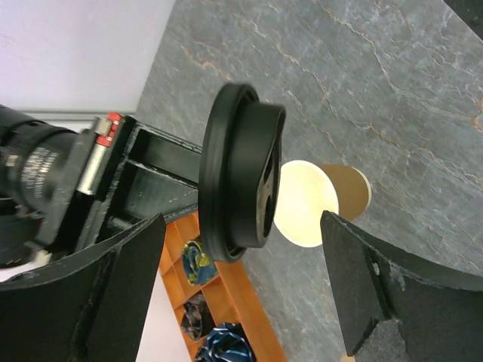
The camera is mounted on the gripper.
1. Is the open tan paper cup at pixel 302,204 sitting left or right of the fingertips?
Looks like right.
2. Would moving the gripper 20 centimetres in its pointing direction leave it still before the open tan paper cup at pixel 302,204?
Nope
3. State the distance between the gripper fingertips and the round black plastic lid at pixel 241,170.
It's 0.038 metres.
